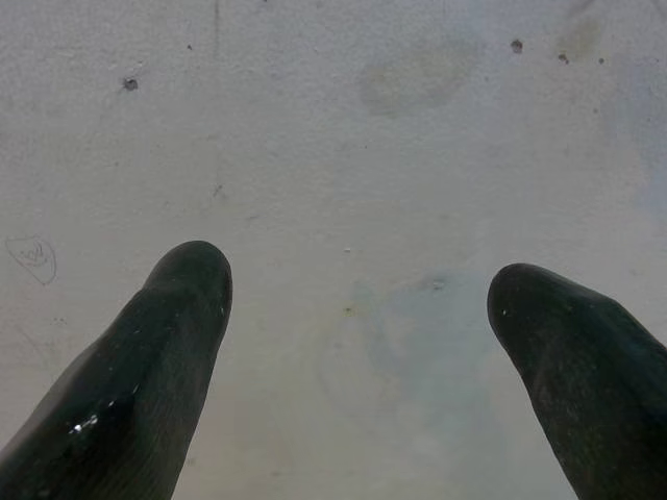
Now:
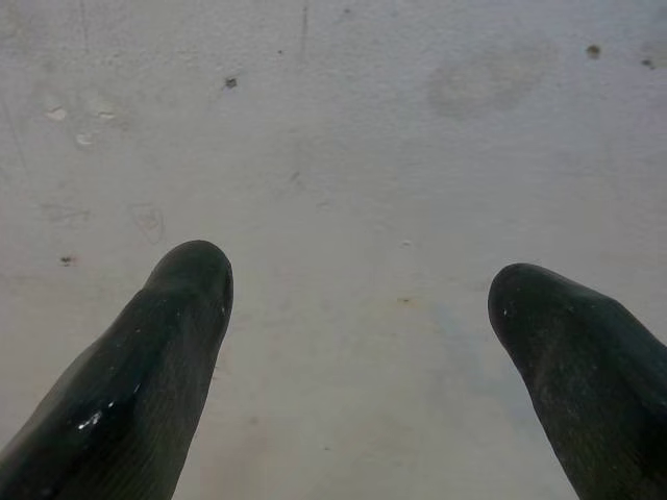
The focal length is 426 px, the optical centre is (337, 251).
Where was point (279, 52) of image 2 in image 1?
[189, 47]
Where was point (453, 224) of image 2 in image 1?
[393, 226]
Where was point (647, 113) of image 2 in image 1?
[565, 105]
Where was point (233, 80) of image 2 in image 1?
[133, 81]
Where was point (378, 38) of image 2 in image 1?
[303, 31]
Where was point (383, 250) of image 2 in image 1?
[321, 261]
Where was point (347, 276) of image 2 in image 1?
[285, 292]
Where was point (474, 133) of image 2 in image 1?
[409, 132]
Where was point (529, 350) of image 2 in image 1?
on the gripper
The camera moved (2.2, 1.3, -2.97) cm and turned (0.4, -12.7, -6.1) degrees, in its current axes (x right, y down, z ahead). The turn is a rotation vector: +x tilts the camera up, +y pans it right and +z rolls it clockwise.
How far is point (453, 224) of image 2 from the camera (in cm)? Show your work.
Match in image 1: (393, 226)
Lens distortion: small
Without the rotation = (393, 226) rotated by (-0.4, 12.7, 6.1) degrees = (496, 239)
Parallax in x = 496 − 453 = 43 px
Pixels from centre = 496 − 337 = 159 px
Depth = (focal length × move right − pixels from centre × move ahead) ÷ parallax = (426 × 2.2 − 159 × (-2.97)) ÷ 43 = (937.2 − (-472.23)) ÷ 43 = 1409.43 ÷ 43 = 32.8 cm
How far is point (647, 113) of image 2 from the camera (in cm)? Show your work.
Match in image 1: (565, 105)
Lens distortion: small
Without the rotation = (565, 105) rotated by (-0.4, 12.7, 6.1) degrees = (722, 119)
Parallax in x = 722 − 647 = 75 px
Pixels from centre = 722 − 337 = 385 px
Depth = (focal length × move right − pixels from centre × move ahead) ÷ parallax = (426 × 2.2 − 385 × (-2.97)) ÷ 75 = (937.2 − (-1143.45)) ÷ 75 = 2080.65 ÷ 75 = 27.7 cm
